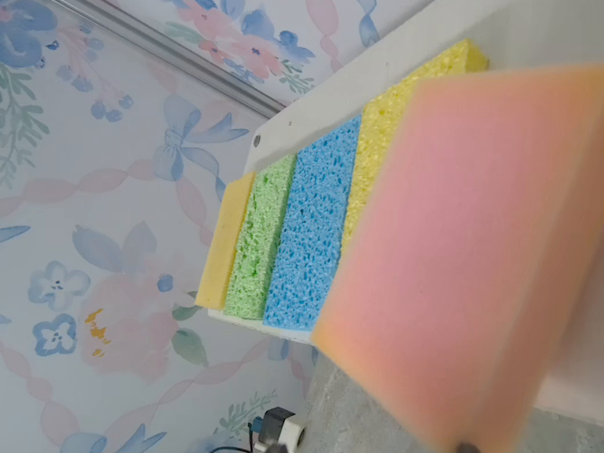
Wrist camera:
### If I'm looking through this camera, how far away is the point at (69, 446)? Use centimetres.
approx. 69.5 cm

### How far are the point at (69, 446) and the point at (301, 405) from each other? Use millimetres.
approx. 419 mm

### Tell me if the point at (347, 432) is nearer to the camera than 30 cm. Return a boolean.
false

